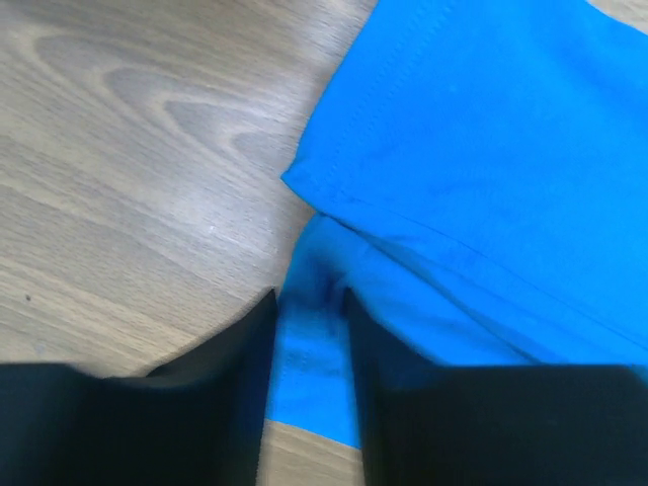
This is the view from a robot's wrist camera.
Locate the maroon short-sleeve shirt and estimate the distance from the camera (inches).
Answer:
I can't see the maroon short-sleeve shirt here.
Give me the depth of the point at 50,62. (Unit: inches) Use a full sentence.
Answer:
From where the picture was taken, the point at 50,62 is about 6 in away.
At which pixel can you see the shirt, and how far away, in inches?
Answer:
486,152, 6 in
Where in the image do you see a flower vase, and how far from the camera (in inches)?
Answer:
This photo doesn't show any flower vase.
